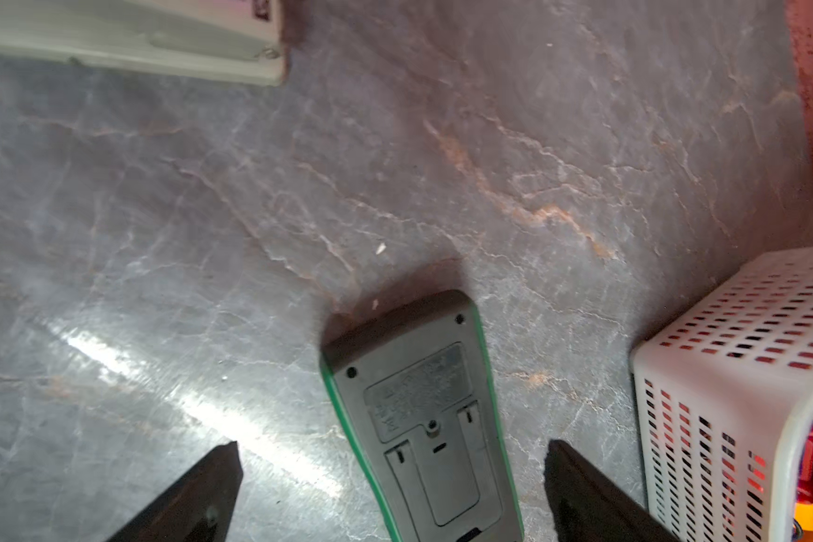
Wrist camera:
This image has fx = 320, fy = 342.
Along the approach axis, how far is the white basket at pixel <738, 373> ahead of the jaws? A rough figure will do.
9 cm
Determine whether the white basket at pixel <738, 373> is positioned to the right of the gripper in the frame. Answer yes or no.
yes
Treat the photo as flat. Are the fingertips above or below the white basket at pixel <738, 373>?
below
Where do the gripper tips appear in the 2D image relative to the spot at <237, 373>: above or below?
below
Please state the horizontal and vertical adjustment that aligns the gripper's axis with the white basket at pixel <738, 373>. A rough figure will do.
22 cm right; 5 cm down
